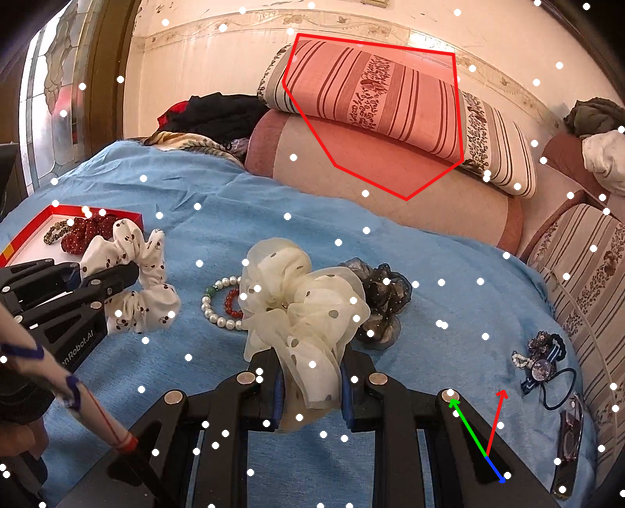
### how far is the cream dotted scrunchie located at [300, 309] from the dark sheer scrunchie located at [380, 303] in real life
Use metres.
0.124

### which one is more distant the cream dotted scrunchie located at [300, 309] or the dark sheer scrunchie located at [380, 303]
dark sheer scrunchie

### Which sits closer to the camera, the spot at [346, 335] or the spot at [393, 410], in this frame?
spot at [393, 410]

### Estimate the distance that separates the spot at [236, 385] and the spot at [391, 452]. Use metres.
0.053

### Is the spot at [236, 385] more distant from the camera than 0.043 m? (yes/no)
Yes.

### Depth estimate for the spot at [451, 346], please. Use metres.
0.254

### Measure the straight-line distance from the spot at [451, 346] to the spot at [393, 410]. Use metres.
0.254

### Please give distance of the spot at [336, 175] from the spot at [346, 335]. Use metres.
0.482

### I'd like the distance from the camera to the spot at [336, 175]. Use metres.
0.522

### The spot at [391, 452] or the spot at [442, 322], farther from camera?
spot at [442, 322]

